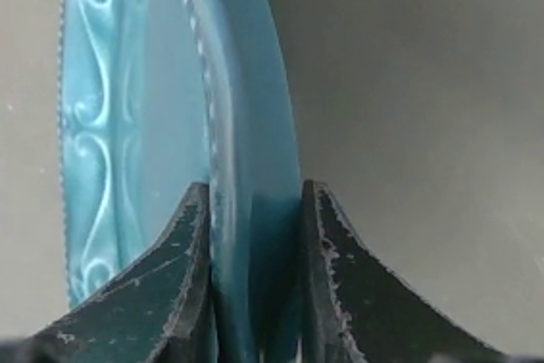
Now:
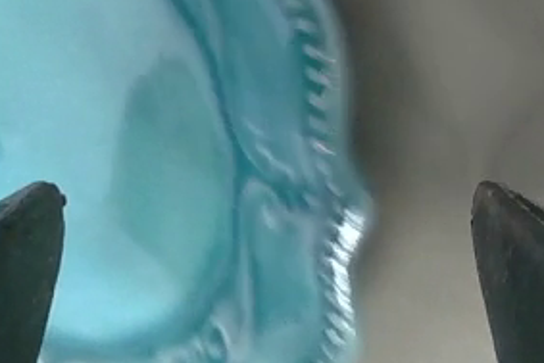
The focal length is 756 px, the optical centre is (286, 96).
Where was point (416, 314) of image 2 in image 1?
out of view
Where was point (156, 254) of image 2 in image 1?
hidden
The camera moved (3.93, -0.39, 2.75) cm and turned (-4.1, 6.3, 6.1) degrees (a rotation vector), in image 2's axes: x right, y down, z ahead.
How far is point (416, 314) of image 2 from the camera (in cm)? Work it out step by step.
Same point in image 1: out of view, so can't triangulate
Depth ≈ 17.2 cm
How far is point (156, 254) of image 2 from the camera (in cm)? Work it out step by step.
Same point in image 1: hidden, so can't triangulate
Depth ≈ 19.1 cm
